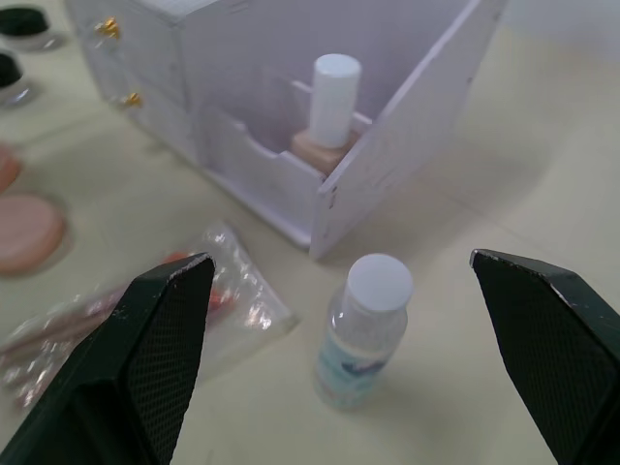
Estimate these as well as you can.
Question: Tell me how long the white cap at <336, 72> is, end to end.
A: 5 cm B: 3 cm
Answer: A

